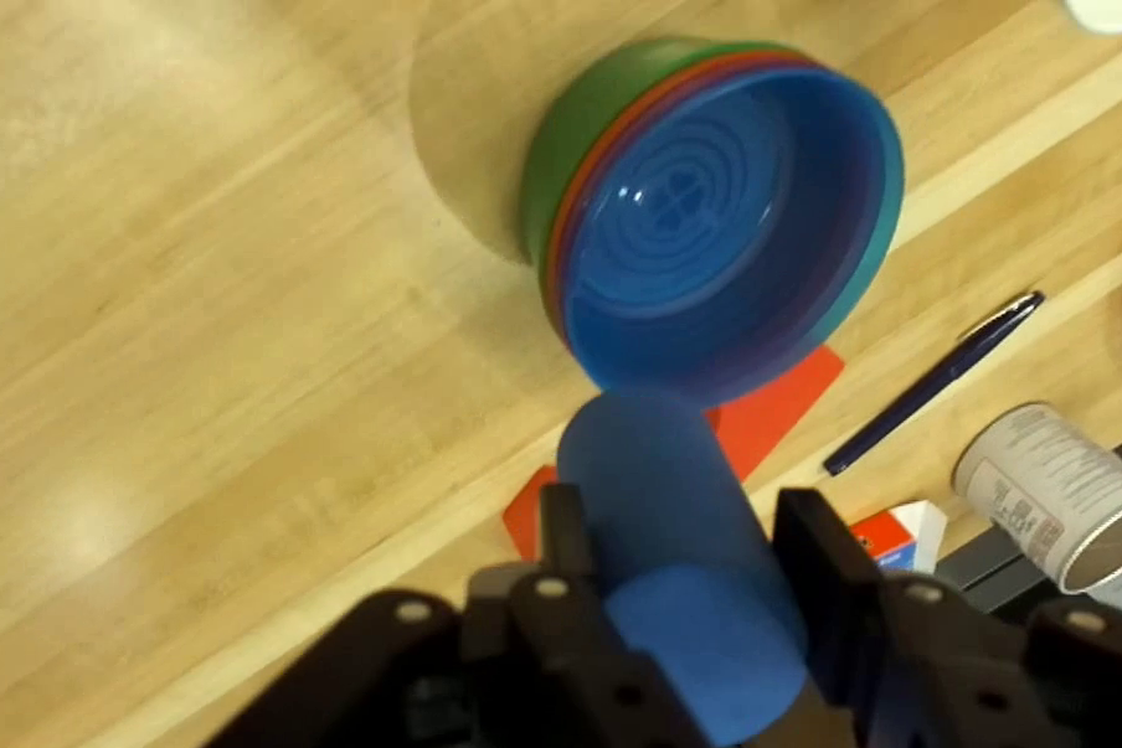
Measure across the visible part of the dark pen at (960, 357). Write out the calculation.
True size ≈ 14.2 cm
Endpoints: (824, 471), (1039, 292)
Size in the image = √((1039 − 824)² + (471 − 292)²) = 280 px
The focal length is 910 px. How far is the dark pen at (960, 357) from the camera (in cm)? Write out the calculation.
Distance = focal length × true size ÷ size in the image = 910 × 14.2 ÷ 280 = 46.1 cm
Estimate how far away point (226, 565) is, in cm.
37.4
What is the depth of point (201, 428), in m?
0.329
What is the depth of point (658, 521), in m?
0.150
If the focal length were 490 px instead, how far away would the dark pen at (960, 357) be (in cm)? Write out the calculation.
Distance = focal length × true size ÷ size in the image = 490 × 14.2 ÷ 280 = 24.9 cm
